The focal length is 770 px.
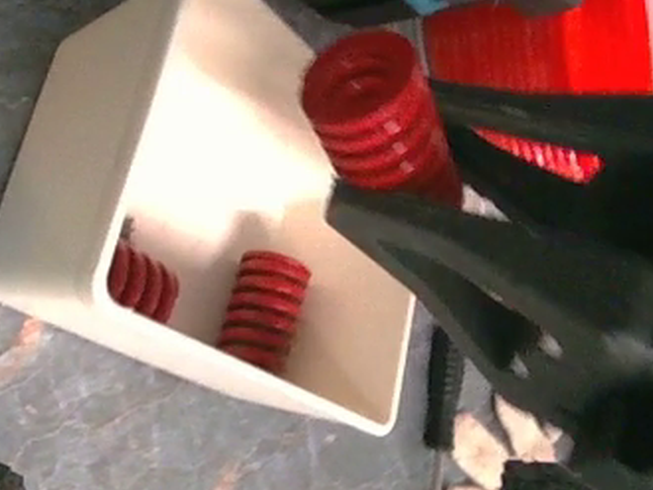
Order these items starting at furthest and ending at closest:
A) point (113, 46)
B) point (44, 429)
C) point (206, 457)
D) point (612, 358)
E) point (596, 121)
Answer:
point (206, 457)
point (44, 429)
point (113, 46)
point (596, 121)
point (612, 358)

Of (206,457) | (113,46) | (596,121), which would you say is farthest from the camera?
(206,457)

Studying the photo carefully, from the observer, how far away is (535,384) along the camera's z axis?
0.188 metres

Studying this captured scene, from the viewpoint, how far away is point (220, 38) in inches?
10.24

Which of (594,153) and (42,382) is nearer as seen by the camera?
(594,153)

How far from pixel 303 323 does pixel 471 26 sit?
0.748 feet

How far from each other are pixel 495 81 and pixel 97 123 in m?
0.293

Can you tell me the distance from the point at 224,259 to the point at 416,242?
142 millimetres

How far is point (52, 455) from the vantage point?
0.813 feet

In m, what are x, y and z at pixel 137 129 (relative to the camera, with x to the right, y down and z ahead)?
(-0.048, -0.029, 0.195)

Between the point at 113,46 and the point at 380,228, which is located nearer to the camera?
the point at 380,228

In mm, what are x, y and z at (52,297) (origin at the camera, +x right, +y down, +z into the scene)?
(-72, 14, 198)

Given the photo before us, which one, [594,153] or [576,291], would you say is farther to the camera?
[594,153]

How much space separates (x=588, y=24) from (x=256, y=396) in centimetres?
27.4

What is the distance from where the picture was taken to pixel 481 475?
0.484 m

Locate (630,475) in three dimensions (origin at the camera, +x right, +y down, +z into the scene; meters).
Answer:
(0.064, 0.049, 0.165)

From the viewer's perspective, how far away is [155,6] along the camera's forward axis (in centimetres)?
21.7

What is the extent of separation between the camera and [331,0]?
0.364 metres

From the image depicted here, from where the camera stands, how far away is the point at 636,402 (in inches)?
6.49

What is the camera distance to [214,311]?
0.308m

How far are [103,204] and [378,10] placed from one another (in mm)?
221

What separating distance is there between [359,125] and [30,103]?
0.427 ft

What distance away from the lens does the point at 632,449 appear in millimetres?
165
